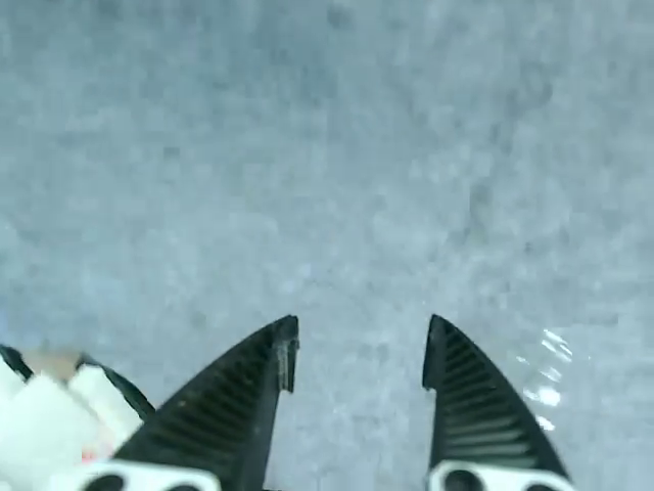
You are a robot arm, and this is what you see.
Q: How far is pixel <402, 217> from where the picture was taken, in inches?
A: 7.5 inches
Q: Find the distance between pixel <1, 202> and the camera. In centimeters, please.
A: 20.0 centimeters
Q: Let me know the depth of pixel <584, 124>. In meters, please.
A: 0.168 meters
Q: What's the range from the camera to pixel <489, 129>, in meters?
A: 0.171 meters
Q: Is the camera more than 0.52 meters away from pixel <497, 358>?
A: no
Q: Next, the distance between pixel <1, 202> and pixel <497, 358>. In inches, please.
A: 9.2 inches
